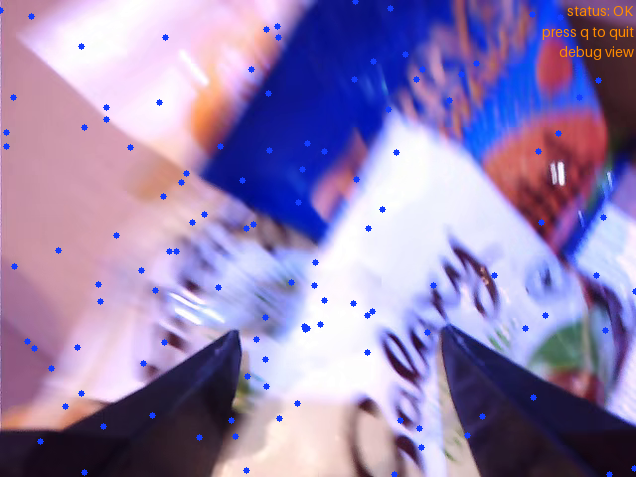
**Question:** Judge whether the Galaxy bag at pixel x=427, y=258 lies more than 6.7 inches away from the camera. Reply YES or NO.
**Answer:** NO

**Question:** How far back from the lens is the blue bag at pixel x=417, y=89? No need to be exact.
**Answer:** 5 inches

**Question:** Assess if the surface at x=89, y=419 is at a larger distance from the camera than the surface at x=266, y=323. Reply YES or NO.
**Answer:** NO

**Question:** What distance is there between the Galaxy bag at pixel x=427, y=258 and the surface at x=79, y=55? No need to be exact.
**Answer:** 4 inches

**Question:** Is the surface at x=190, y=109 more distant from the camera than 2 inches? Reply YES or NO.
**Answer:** YES

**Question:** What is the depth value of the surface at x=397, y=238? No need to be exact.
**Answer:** 5 inches

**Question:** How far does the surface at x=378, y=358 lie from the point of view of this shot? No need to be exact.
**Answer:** 5 inches

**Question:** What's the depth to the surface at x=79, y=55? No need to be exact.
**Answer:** 4 inches

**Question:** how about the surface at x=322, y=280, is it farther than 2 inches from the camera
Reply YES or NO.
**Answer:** YES

